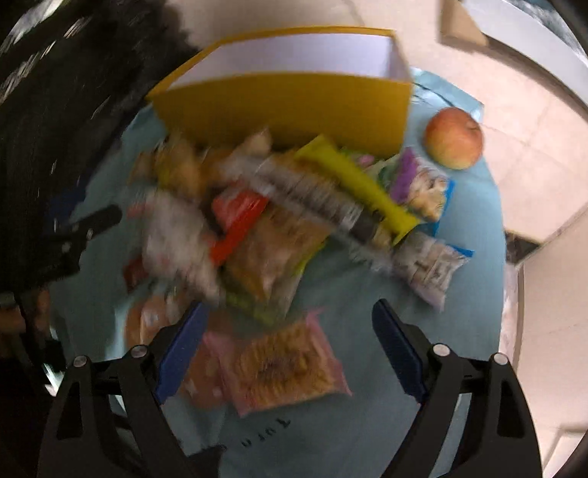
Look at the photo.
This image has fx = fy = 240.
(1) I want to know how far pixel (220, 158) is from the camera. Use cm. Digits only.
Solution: 26.4
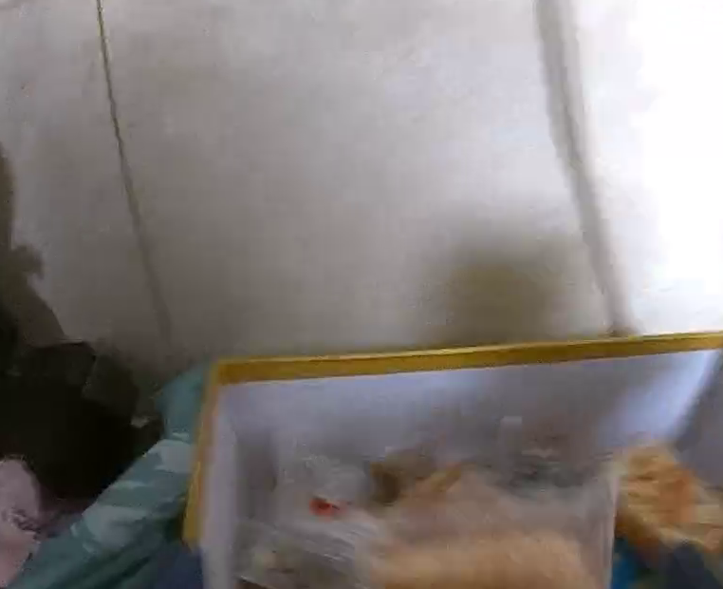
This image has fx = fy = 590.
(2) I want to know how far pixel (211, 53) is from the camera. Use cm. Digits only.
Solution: 30.3
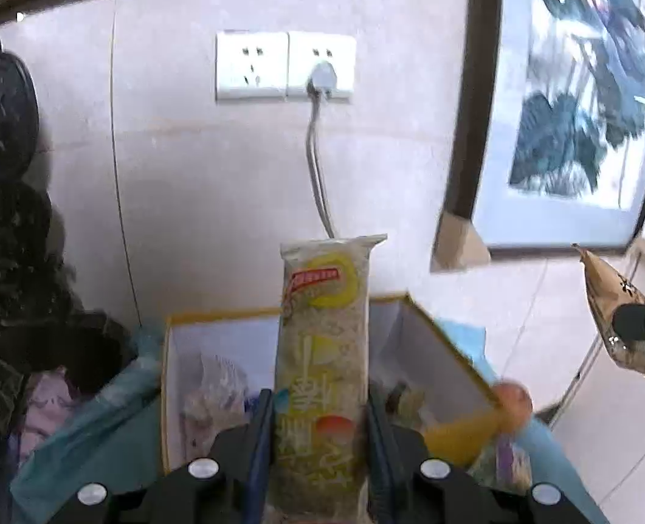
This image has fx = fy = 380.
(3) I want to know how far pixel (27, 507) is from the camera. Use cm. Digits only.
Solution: 23.6
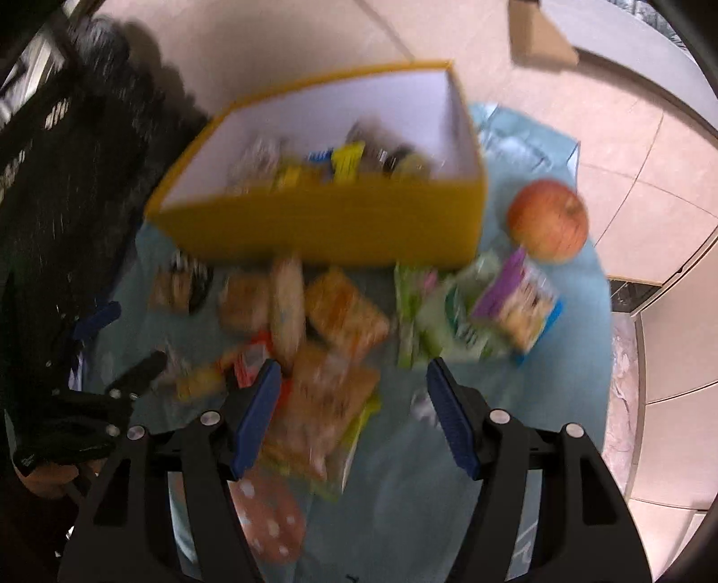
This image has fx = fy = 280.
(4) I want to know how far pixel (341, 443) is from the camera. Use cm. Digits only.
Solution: 18.0
